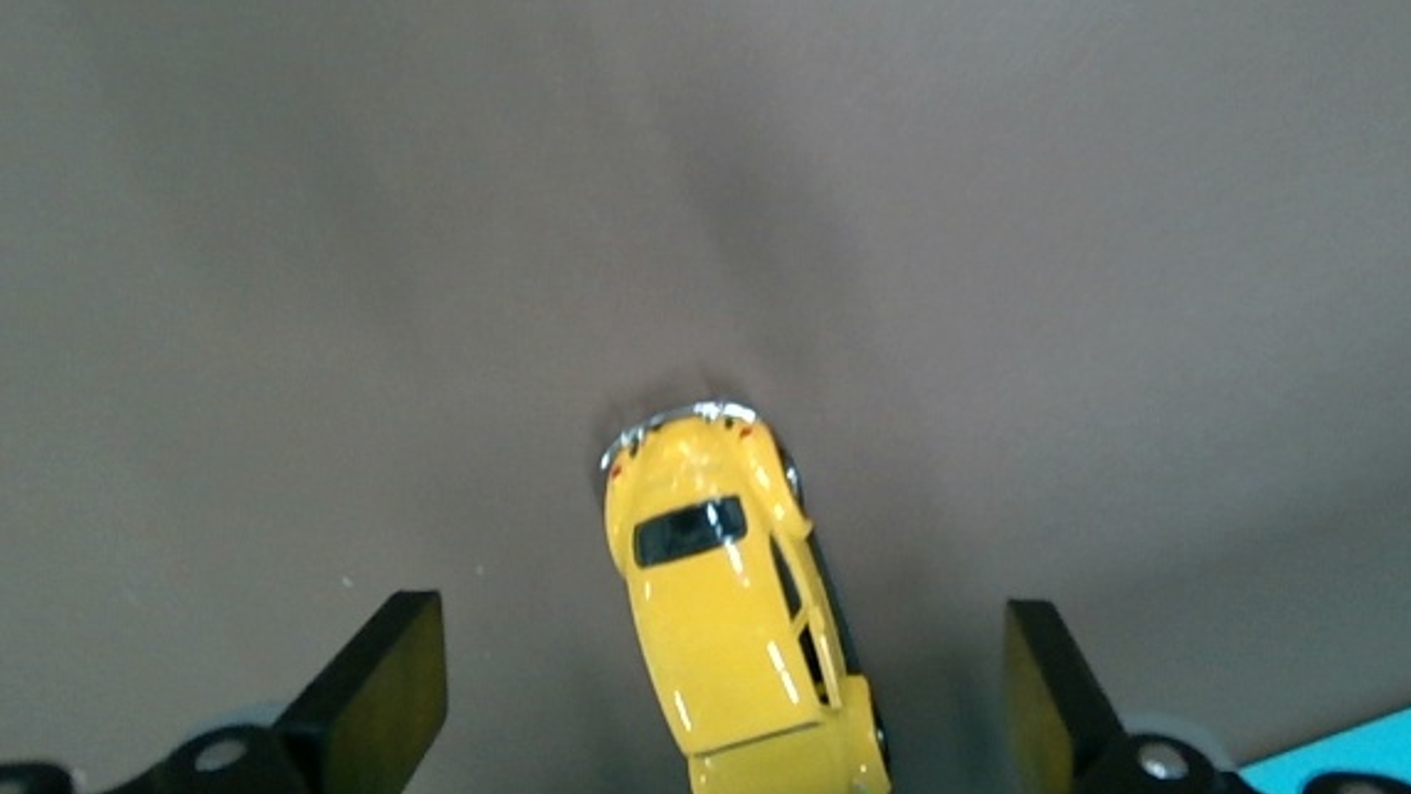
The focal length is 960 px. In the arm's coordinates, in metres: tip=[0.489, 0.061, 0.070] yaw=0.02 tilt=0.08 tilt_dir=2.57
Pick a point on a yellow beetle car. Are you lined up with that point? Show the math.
Yellow beetle car: at (765, 694)
Where the gripper would land: (760, 523)
Error right in the picture ~ 0.001 m
Error up in the picture ~ -0.037 m
Picture right, in the arm's axes = (cos(yaw), sin(yaw)) = (cos(0.02), sin(0.02)) = (1.000, 0.020)
Picture up, in the arm's axes = (-sin(yaw), cos(yaw)) = (-0.020, 1.000)
Move = error right * picture right + error up * picture up = 0.001 * (1.000, 0.020) + (-0.037) * (-0.020, 1.000) = (0.002, -0.037) m
New position = tip + move = (0.489, 0.061) + (0.002, -0.037) = (0.491, 0.024) m
Length of the move = sqrt(0.002**2 + (-0.037)**2) = 0.037 m
Lined up (within 0.02 m)? 0.037 >= 0.02, so no
